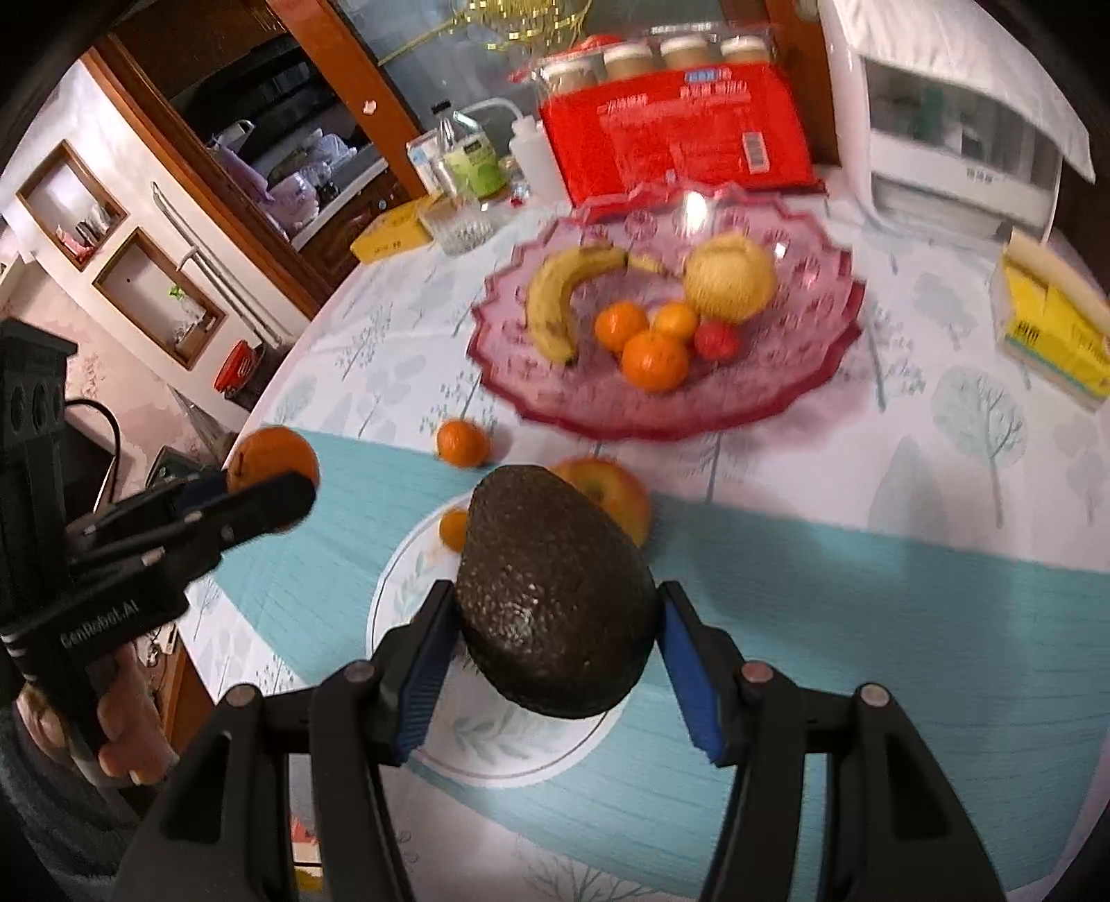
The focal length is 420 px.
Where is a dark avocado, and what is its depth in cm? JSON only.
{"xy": [556, 590], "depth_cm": 9.5}
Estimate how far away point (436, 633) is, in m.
0.092
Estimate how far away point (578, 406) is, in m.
0.253
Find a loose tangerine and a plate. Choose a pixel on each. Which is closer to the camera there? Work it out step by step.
Loose tangerine: pixel (463, 440), depth ≈ 29.4 cm
Plate: pixel (479, 757), depth ≈ 21.8 cm
Comparison: 21.8 < 29.4
Closer: plate
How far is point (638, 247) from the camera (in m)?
0.335
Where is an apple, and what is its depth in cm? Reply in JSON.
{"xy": [611, 489], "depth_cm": 21.7}
